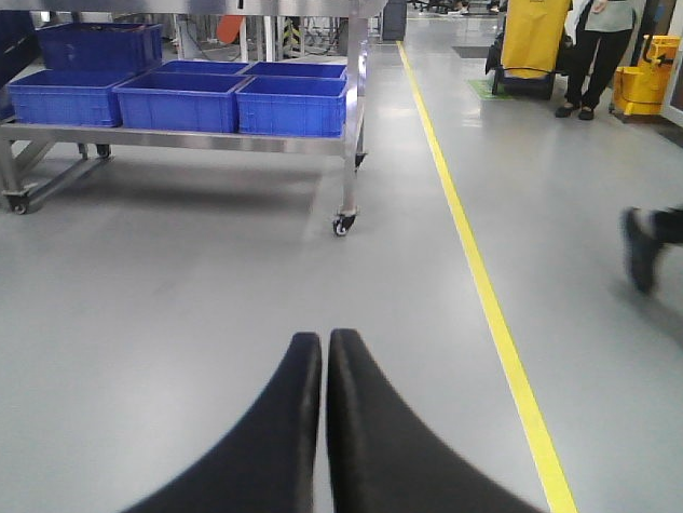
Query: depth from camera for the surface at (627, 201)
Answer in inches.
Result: 99.9 inches
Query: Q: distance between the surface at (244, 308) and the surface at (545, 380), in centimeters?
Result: 90.8 centimeters
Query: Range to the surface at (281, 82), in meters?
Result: 2.215 meters
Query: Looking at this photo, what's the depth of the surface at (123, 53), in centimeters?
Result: 226.7 centimeters
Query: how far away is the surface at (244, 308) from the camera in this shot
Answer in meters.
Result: 1.719 meters
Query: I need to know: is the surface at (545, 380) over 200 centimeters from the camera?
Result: no
